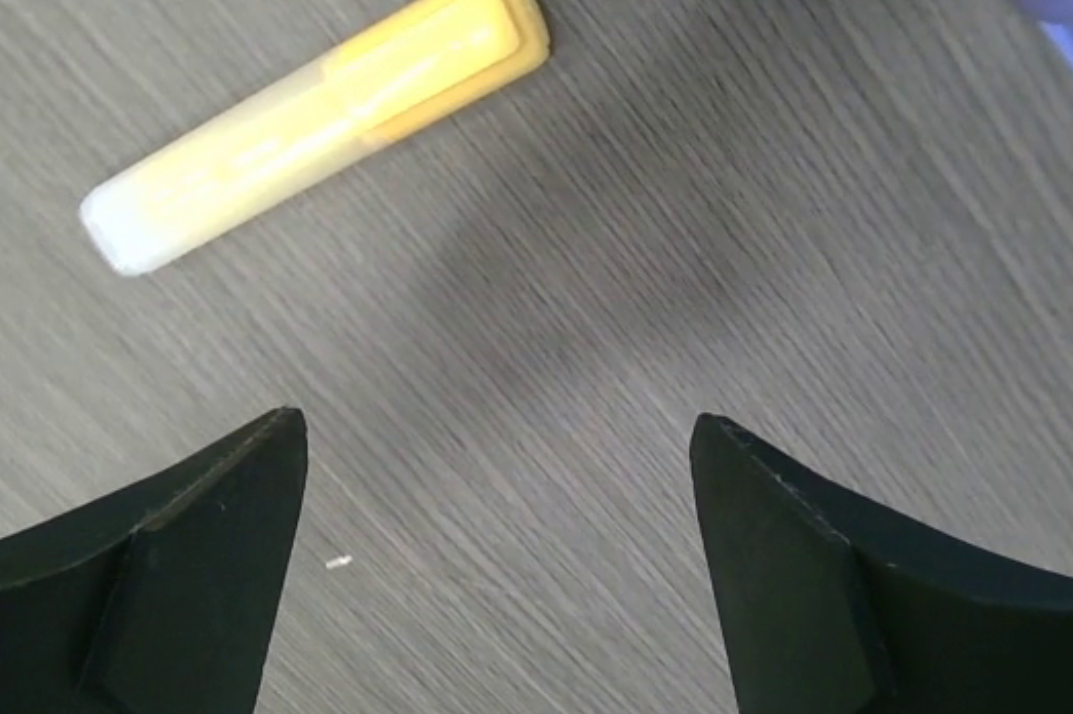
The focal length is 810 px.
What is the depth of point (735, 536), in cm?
12.0
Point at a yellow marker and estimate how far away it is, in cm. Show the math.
Pixel: (472, 35)
Edges: (289, 76), (342, 169)
Size in the image = sqrt((342 - 289)**2 + (169 - 76)**2) = 107 px
Physical size ~ 2.3 cm
Depth = focal length * physical size / size in the image = 810 * 2.3 / 107 = 17.4 cm
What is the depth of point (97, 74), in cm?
19.0
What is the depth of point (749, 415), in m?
0.204
